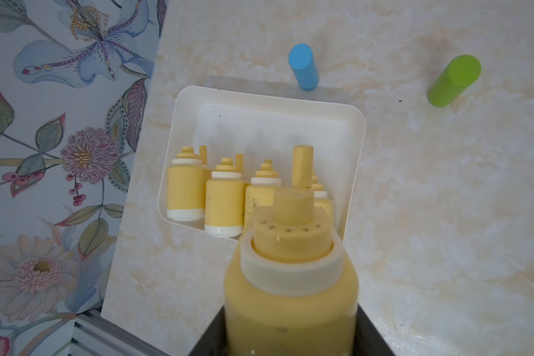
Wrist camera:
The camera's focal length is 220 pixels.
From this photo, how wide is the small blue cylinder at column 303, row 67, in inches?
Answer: 1.1
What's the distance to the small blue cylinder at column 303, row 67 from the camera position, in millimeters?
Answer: 256
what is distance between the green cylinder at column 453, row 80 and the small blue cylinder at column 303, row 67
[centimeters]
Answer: 15.7
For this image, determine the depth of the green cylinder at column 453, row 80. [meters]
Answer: 0.218
